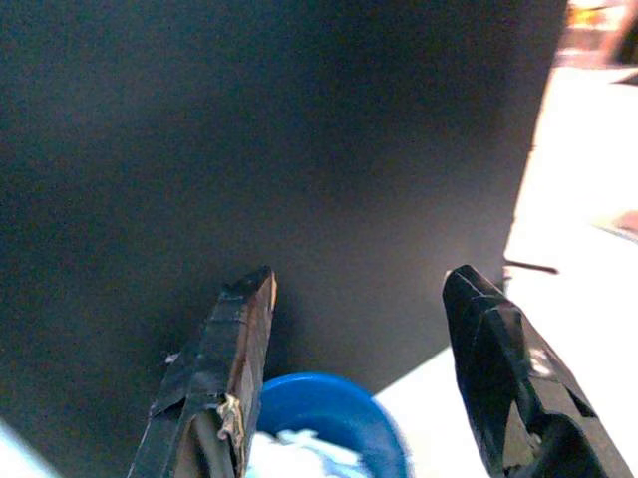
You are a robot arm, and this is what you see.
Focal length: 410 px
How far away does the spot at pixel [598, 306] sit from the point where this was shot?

1023 millimetres

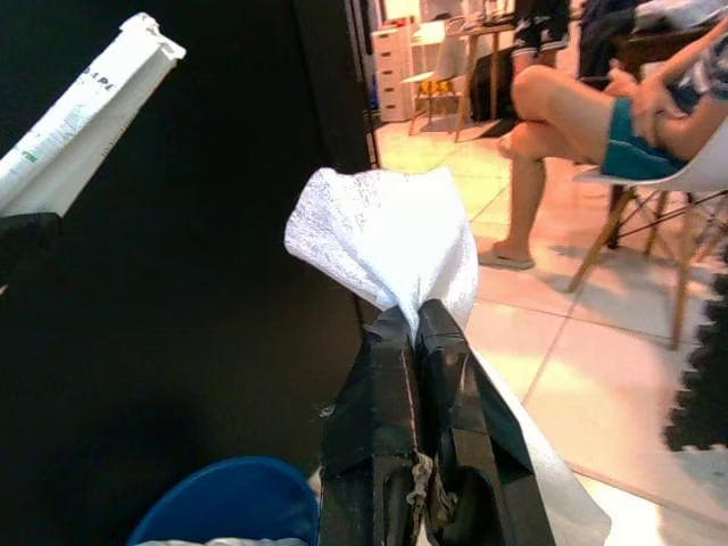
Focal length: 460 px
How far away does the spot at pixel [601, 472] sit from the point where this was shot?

924 millimetres

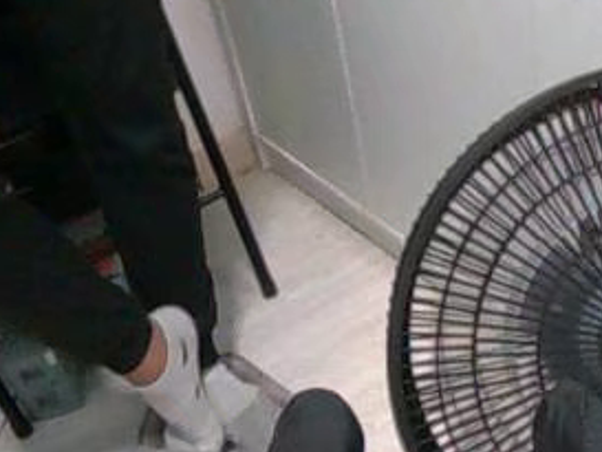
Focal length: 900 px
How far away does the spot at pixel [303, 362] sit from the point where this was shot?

1186 millimetres

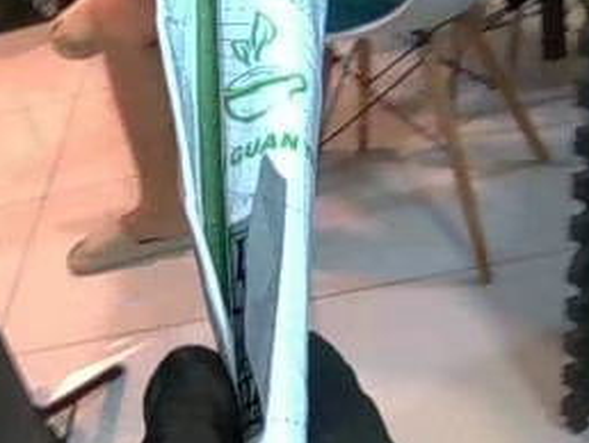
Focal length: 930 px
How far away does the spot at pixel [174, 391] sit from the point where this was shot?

85 millimetres

